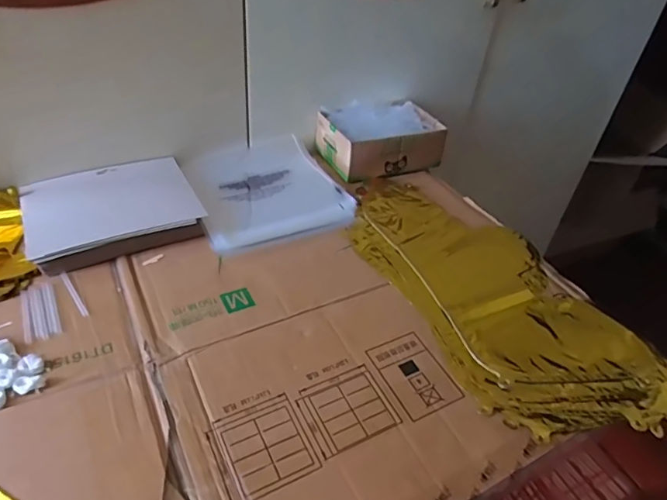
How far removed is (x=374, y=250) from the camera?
675 millimetres

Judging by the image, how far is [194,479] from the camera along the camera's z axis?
16.36 inches

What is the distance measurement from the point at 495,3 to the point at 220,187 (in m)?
0.59

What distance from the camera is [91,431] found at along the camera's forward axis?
17.26 inches

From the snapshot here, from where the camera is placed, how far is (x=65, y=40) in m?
0.61

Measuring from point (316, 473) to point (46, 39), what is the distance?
0.60 metres

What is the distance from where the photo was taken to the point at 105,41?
632 mm

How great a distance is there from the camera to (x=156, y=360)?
1.636 feet

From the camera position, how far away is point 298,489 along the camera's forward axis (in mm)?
419

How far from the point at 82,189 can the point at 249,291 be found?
0.29 metres

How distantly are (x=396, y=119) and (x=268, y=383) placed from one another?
541mm

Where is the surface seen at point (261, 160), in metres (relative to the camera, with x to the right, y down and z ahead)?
(-0.120, -0.149, 0.812)

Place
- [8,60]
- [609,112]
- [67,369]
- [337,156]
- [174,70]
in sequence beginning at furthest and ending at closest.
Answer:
[609,112] → [337,156] → [174,70] → [8,60] → [67,369]

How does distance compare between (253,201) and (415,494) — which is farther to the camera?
(253,201)

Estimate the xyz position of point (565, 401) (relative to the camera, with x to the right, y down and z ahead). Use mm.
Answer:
(242, 158, 515)

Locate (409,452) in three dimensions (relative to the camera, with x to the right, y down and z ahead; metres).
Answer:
(0.070, 0.187, 0.454)

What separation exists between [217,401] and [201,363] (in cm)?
4.7

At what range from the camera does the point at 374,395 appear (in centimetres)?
49.5

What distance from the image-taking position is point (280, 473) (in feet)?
1.40

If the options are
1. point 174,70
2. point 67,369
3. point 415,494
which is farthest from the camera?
point 174,70

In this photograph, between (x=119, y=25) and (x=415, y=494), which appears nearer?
(x=415, y=494)

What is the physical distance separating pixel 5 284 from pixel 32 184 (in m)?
0.19
